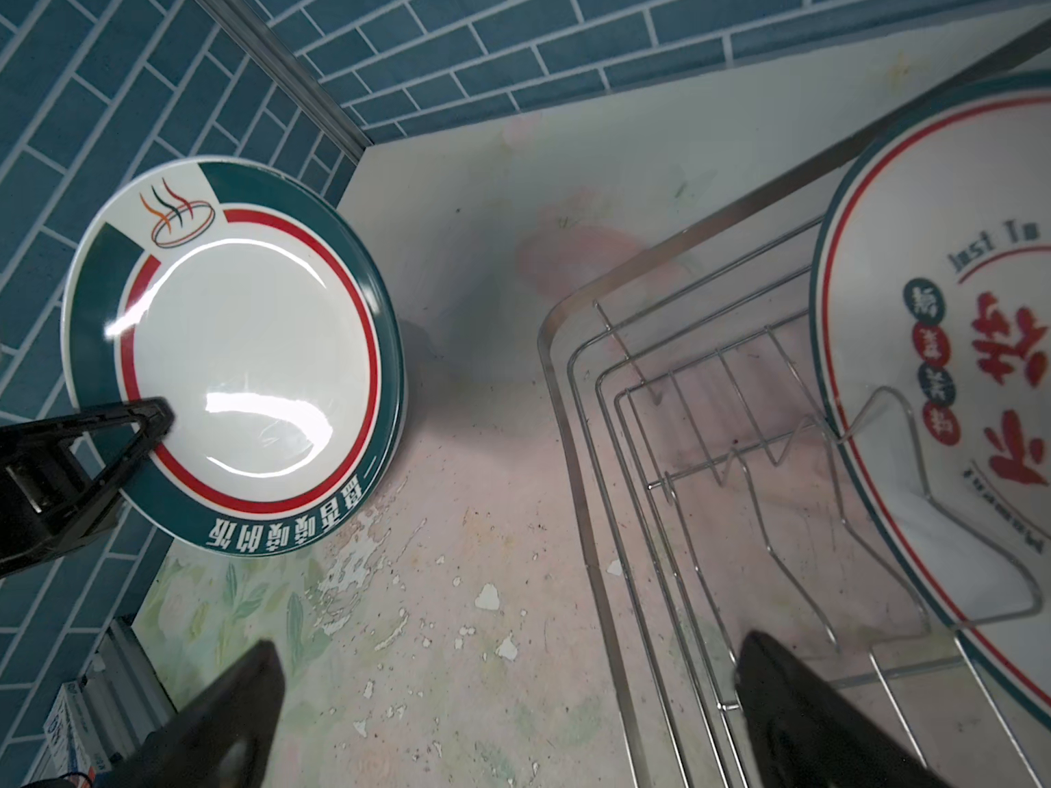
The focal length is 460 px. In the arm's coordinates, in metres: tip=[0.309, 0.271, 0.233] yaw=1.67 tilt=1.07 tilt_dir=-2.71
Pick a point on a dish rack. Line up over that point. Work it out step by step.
Dish rack: at (732, 538)
Spot straight below the gripper: (705, 666)
Gap right in the image ≈ 0.029 m
Gap up in the image ≈ 0.061 m
Image right, in the arm's axes = (cos(yaw), sin(yaw)) = (cos(1.67), sin(1.67)) = (-0.099, 0.995)
Image up, in the arm's axes = (-sin(yaw), cos(yaw)) = (-0.995, -0.099)
Move = gap right × image right + gap up × image up = 0.029 × (-0.099, 0.995) + 0.061 × (-0.995, -0.099) = (-0.064, 0.023) m
New position = tip + move = (0.309, 0.271) + (-0.064, 0.023) = (0.245, 0.294) m
Distance to move = √((-0.064)² + 0.023²) = 0.068 m
Already lined up (within 0.02 m)? 0.068 ≥ 0.02, so no
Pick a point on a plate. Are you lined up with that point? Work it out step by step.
Plate: at (230, 310)
Spot straight below the gripper: (705, 666)
Gap right in the image ≈ -0.177 m
Gap up in the image ≈ 0.163 m
Image right, in the arm's axes = (cos(yaw), sin(yaw)) = (cos(1.67), sin(1.67)) = (-0.099, 0.995)
Image up, in the arm's axes = (-sin(yaw), cos(yaw)) = (-0.995, -0.099)
Move = gap right × image right + gap up × image up = -0.177 × (-0.099, 0.995) + 0.163 × (-0.995, -0.099) = (-0.145, -0.192) m
New position = tip + move = (0.309, 0.271) + (-0.145, -0.192) = (0.164, 0.079) m
Distance to move = √((-0.145)² + (-0.192)²) = 0.241 m
Lined up (within 0.02 m)? 0.241 ≥ 0.02, so no
